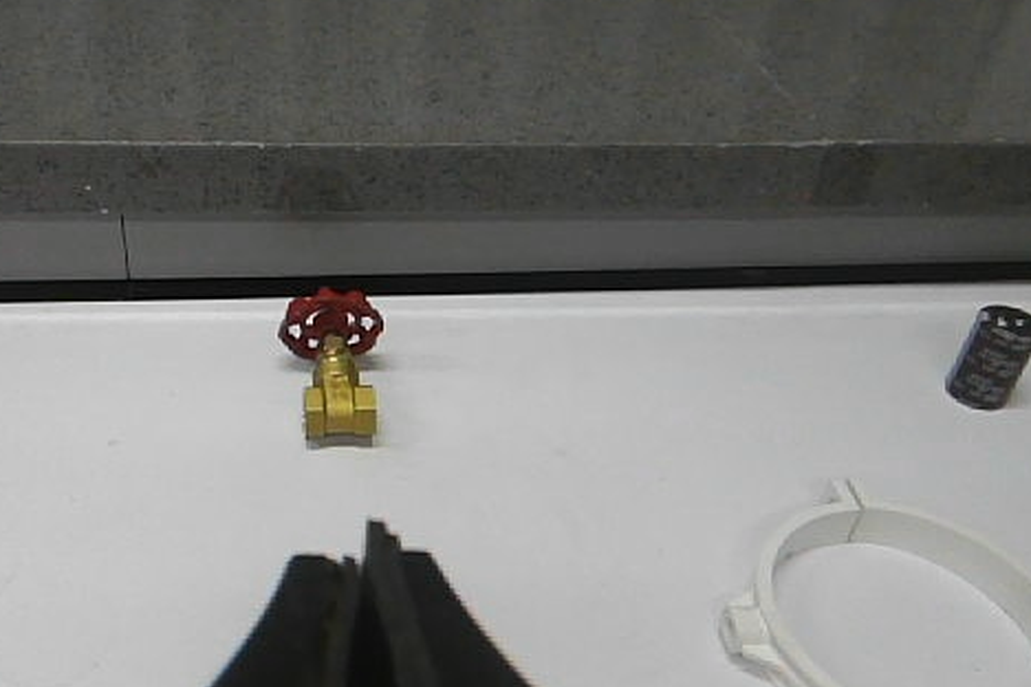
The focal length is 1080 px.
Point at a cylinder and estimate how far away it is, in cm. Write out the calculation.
Pixel: (1003, 337)
Opposite edges: (969, 406), (1018, 308)
Apparent span = sqrt((1018 - 969)**2 + (406 - 308)**2) = 110 px
Physical span ~ 5.4 cm
Distance = focal length * physical span / apparent span = 1080 * 5.4 / 110 = 53.0 cm
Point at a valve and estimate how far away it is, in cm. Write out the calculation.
Pixel: (333, 326)
Opposite edges: (323, 437), (333, 292)
Apparent span = sqrt((333 - 323)**2 + (437 - 292)**2) = 145 px
Physical span ~ 7.3 cm
Distance = focal length * physical span / apparent span = 1080 * 7.3 / 145 = 54.4 cm
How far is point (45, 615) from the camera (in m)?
0.43
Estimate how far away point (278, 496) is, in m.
0.48
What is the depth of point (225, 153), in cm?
53.7
